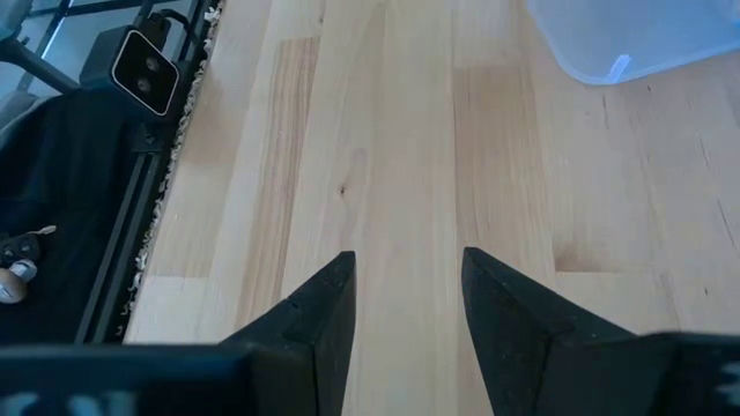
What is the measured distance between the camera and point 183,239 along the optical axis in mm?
233

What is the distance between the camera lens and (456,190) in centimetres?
20.9

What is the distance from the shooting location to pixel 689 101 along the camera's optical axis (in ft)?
0.662

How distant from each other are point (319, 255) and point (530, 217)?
0.115m

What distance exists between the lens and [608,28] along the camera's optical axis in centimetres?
23.0

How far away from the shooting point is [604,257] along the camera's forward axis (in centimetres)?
18.0

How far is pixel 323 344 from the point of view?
6.4 centimetres

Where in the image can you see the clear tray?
(630,46)

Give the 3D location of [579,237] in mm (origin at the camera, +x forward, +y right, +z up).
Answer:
(186, 105, -15)

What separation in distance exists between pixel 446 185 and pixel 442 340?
83mm

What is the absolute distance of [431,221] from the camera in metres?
0.205

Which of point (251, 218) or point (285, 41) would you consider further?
point (285, 41)

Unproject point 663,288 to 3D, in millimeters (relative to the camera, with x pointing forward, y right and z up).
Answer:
(170, 134, -37)

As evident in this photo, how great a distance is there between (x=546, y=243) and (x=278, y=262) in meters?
0.144

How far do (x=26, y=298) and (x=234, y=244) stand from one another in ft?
1.042

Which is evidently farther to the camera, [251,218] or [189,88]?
[189,88]

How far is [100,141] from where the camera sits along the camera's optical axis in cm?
45.7

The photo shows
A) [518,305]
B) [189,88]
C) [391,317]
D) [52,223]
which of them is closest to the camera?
[518,305]
